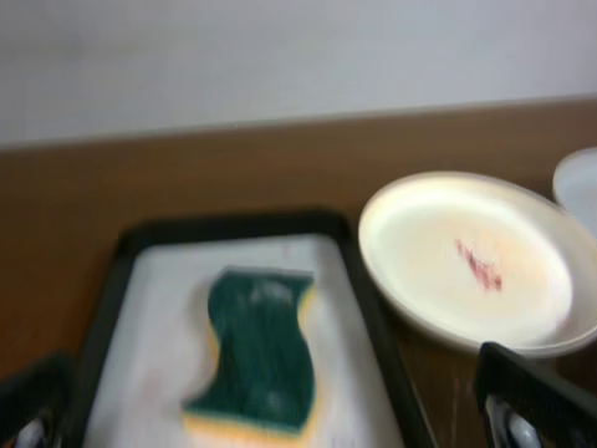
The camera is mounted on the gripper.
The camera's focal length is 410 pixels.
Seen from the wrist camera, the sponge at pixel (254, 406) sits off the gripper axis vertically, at eleven centimetres down.
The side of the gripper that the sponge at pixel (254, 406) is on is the left.
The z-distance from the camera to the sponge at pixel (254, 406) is twenty-two centimetres.
